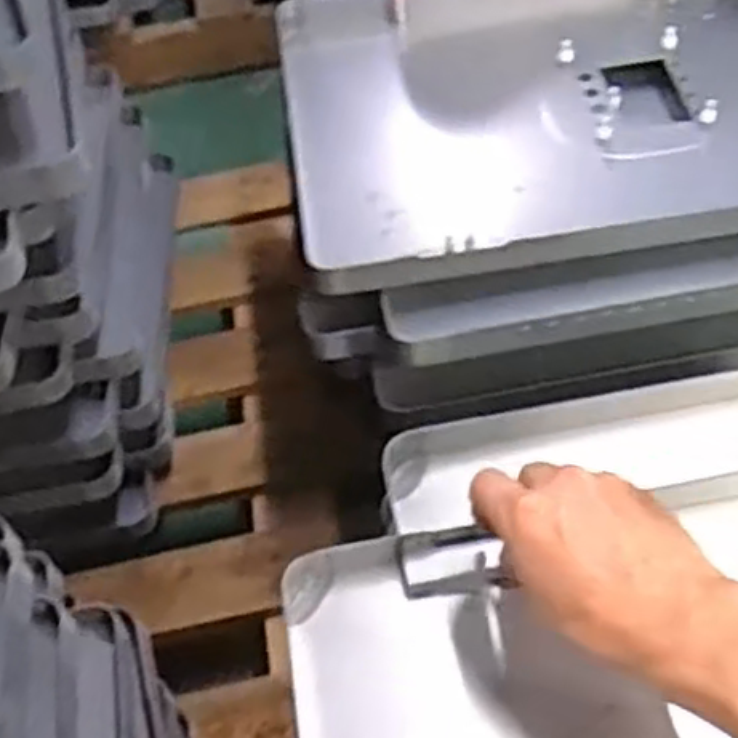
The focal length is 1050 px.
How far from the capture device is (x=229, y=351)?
109.9 centimetres

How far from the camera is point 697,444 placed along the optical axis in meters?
0.662

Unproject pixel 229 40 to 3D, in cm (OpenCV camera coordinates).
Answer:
(-19.3, -45.8, 150.2)

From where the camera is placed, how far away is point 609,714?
1.585ft

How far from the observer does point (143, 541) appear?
0.967 m

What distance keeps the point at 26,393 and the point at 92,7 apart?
81.4cm

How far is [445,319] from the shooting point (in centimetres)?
74.4

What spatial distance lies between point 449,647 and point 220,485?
510 mm

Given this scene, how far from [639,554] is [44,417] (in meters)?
0.708

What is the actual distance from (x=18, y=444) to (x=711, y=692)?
0.751 m

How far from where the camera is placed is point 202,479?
1000 mm

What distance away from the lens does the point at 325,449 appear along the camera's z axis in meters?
0.999

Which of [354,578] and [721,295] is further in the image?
[721,295]

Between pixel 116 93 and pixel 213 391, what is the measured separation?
0.300m

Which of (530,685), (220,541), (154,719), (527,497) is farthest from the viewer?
(220,541)

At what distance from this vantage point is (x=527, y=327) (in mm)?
728

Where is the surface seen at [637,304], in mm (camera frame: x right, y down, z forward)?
(189, -45, 726)

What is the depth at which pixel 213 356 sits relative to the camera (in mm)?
1097

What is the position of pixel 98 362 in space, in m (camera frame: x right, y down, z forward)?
(-0.223, -0.005, 0.889)

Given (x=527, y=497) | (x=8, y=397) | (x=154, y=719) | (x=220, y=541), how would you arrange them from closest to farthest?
(x=527, y=497) < (x=154, y=719) < (x=8, y=397) < (x=220, y=541)

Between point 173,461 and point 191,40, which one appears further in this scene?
point 191,40

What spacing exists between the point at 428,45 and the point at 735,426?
469mm

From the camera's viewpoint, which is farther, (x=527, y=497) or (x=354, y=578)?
(x=354, y=578)
